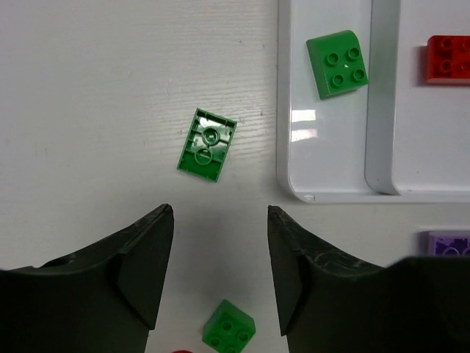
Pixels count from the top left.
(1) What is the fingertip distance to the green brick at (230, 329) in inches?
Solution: ~5.0 inches
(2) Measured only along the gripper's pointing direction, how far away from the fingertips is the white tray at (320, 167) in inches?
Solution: ~3.0 inches
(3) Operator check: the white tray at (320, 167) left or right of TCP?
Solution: right
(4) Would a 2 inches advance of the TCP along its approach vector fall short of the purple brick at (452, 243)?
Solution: no
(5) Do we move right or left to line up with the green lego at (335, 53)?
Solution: right
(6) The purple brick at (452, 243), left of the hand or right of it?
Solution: right
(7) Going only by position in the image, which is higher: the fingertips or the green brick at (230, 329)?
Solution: the fingertips
